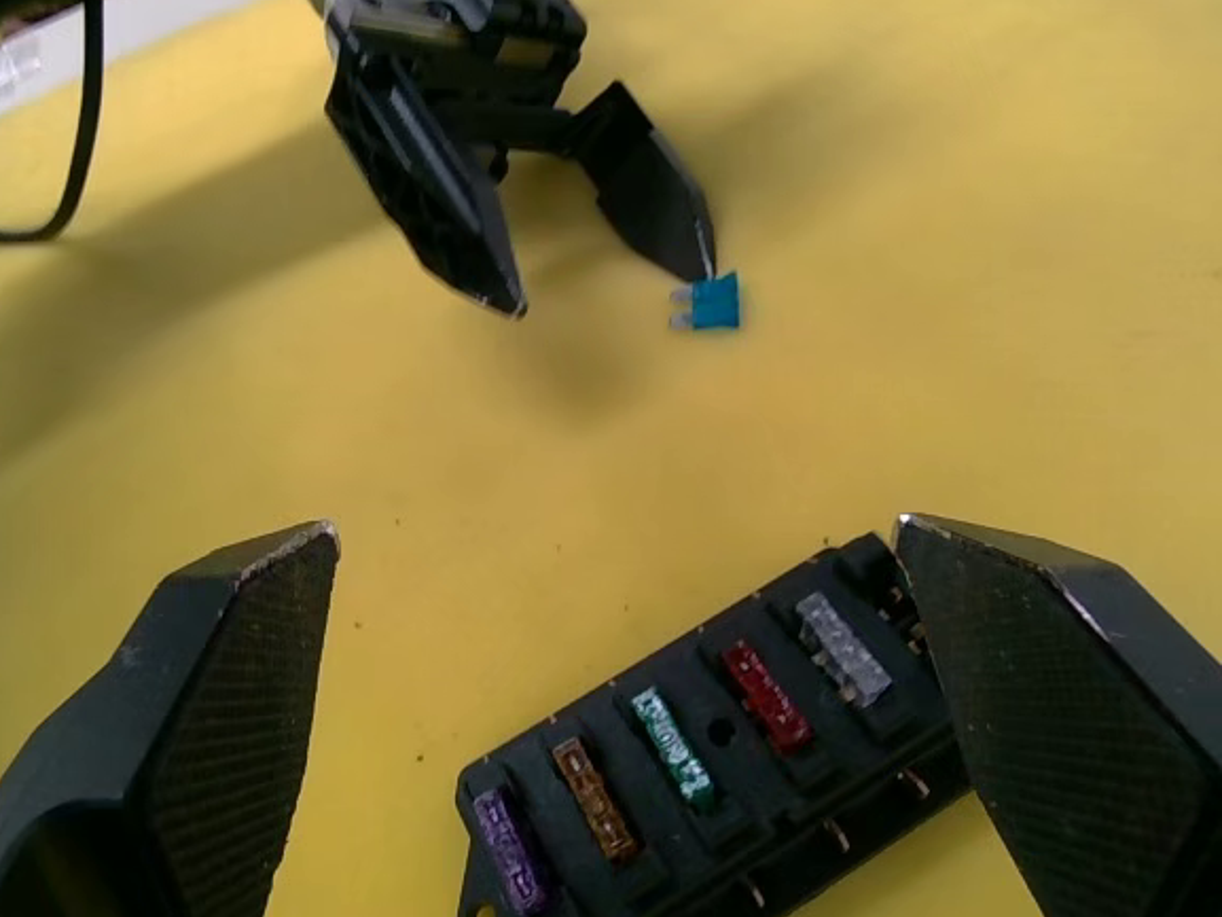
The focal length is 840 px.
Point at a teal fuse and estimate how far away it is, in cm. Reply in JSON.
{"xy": [687, 769], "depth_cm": 14.3}
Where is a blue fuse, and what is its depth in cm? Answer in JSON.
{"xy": [716, 299], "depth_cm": 22.6}
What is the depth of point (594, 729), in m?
0.15
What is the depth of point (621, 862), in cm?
13.8
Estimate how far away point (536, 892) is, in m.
0.14
